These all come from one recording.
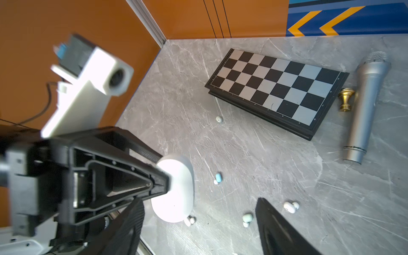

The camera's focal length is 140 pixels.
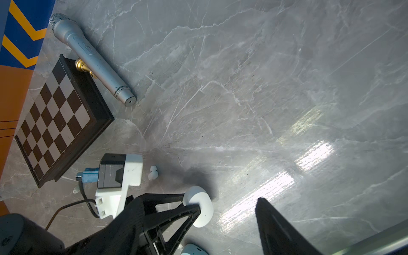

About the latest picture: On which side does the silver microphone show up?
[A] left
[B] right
A
